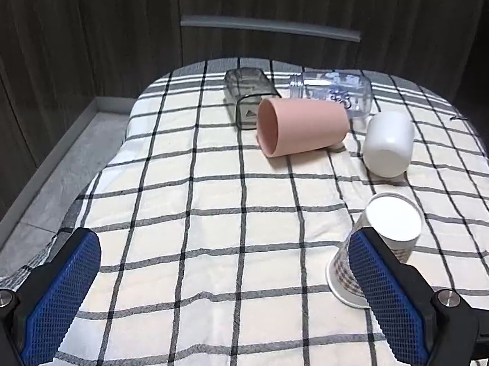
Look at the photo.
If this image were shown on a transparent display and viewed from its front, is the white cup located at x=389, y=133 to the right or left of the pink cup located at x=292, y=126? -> right
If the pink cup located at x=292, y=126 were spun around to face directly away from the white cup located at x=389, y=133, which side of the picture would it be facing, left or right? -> left
